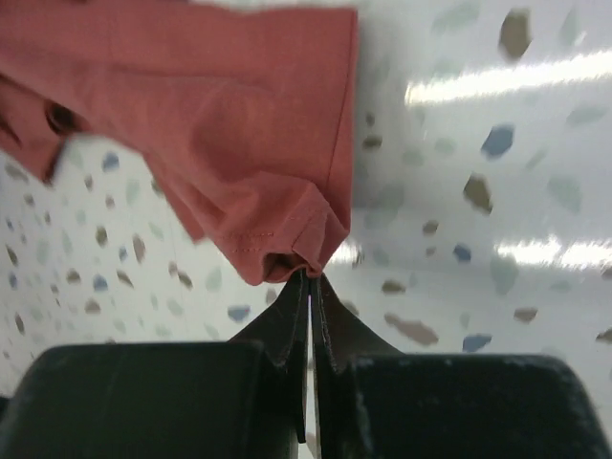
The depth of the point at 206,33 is 20.8 cm.
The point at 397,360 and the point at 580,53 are 18.3 cm apart.
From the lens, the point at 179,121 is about 19.9 cm away.
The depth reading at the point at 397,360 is 3.3 cm.
